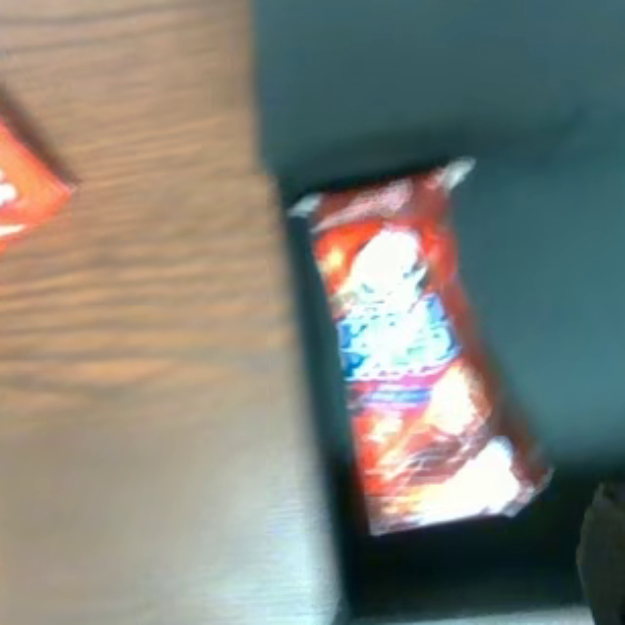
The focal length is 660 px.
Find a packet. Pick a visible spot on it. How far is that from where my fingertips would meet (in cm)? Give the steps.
Where the fingertips would meet: pixel (265, 515), depth ≈ 9.5 cm
Packet: pixel (450, 467), depth ≈ 25.8 cm
Forward = object depth - fingertip depth = 25.8 - 9.5 = 16.3 cm
Right of the fingertips ≈ 7.1 cm
Down from the fingertips ≈ 3.9 cm
Straight-line distance = √(forward² + right² + down²) = √(16.3² + 7.1² + 3.9²) = 18.2 cm
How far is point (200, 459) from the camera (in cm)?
33.5
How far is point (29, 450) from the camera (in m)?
0.35
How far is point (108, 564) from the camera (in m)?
0.34
